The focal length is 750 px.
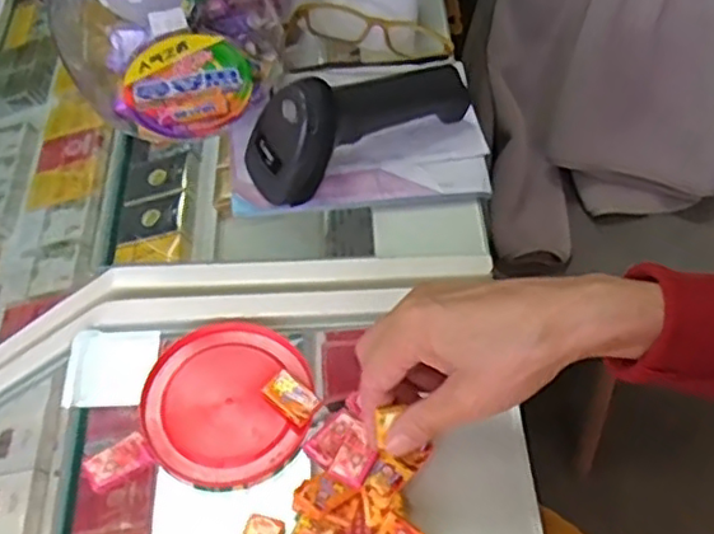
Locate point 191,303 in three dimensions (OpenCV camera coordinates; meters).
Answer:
(-0.107, 0.024, 0.492)

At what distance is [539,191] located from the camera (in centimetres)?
107.2

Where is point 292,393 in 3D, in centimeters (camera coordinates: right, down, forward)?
(-3.9, 7.6, 45.0)

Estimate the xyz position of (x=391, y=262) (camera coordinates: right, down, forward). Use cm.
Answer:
(2.4, -0.3, 51.8)

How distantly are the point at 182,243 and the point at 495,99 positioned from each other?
0.511m

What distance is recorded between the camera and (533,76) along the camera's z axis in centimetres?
104.6

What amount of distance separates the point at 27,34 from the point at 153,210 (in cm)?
42.0

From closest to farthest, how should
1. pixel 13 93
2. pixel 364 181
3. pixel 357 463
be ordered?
pixel 357 463, pixel 364 181, pixel 13 93

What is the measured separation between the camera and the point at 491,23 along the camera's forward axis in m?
1.033

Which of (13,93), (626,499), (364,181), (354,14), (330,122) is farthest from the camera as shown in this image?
(626,499)

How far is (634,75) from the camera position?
1032 millimetres

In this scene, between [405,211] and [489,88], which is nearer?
[405,211]

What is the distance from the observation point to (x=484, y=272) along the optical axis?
0.516 metres

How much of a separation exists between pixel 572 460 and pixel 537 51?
70.5 cm

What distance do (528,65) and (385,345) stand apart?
30.75 inches

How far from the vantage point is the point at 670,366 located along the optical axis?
1.127 ft

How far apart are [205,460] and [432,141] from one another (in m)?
0.293

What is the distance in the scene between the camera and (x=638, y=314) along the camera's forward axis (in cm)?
33.4

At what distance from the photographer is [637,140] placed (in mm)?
1062

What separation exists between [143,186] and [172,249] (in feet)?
0.315

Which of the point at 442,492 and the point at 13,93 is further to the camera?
the point at 13,93

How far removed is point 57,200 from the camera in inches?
32.87

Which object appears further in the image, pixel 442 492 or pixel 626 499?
pixel 626 499
